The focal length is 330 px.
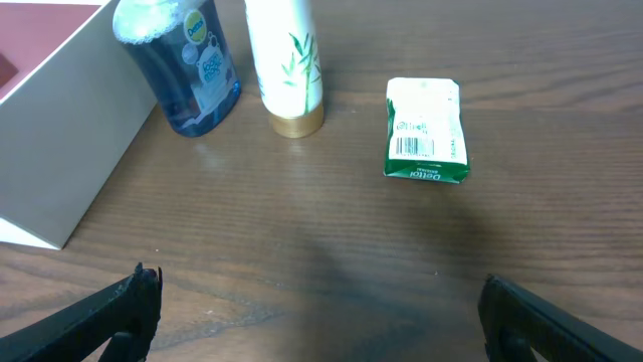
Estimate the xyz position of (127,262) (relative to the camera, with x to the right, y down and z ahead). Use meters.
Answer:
(-0.130, 0.056, 0.219)

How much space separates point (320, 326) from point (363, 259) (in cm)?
4.8

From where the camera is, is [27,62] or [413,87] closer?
[413,87]

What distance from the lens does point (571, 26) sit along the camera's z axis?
0.338 m

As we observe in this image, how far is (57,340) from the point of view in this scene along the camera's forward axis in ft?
0.197

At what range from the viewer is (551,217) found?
0.216 metres

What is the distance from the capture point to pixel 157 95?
0.256m

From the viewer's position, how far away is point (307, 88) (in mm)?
239

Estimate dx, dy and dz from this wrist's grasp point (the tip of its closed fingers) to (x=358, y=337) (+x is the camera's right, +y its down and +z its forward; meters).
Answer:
(0.023, 0.054, 0.088)

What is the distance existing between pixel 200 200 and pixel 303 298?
0.108m

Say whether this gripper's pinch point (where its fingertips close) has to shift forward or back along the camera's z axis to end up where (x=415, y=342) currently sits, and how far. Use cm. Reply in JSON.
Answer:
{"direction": "forward", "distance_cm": 8.4}

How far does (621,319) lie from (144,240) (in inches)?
11.65

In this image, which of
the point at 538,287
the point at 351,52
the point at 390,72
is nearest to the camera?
the point at 538,287

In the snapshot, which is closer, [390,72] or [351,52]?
[390,72]

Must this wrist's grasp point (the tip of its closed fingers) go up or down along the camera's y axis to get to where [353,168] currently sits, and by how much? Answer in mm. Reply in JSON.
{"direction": "up", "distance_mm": 43}

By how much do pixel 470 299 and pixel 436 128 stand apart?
11.6cm

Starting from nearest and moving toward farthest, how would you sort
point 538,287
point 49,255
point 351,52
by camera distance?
point 538,287
point 49,255
point 351,52

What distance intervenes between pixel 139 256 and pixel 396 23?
340 millimetres

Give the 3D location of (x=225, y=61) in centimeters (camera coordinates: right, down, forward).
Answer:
(-7.9, -10.0, 27.7)

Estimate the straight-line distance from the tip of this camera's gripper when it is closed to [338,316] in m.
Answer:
0.106

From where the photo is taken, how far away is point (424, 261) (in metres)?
0.205

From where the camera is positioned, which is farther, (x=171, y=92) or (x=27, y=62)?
(x=27, y=62)

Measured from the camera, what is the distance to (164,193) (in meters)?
0.251

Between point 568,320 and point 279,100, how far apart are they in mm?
212

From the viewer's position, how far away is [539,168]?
23.9 cm

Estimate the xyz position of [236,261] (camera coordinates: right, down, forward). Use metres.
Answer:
(-0.054, 0.054, 0.214)

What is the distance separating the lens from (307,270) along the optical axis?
20.7 centimetres
